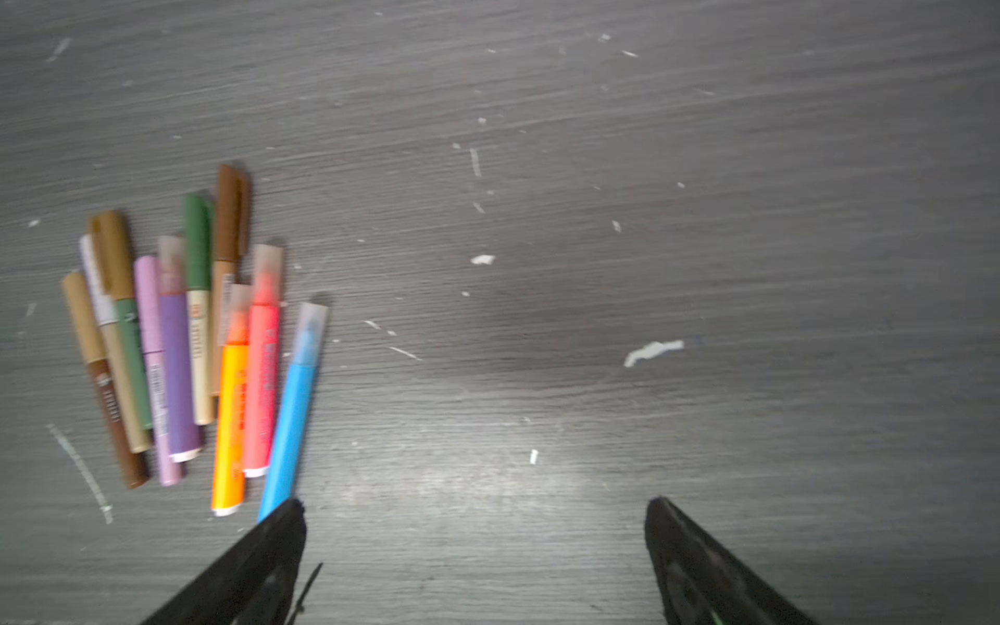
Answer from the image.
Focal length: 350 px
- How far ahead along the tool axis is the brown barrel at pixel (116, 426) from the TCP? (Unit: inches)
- 4 inches
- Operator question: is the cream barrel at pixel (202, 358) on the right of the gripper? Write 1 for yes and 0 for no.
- 0
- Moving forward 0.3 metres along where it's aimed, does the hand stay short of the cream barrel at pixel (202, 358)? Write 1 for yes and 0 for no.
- 0
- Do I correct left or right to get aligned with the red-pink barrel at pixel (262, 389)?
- left
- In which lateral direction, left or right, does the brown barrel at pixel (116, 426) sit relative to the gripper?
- left
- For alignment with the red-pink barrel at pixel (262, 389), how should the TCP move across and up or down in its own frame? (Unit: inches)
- 5 inches to the left and 2 inches down
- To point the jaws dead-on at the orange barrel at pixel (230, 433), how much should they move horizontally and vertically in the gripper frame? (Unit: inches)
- 6 inches to the left and 3 inches down
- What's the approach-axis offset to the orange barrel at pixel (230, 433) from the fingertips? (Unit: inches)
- 4 inches
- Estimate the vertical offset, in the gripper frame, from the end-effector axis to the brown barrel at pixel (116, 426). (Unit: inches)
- 3 inches down
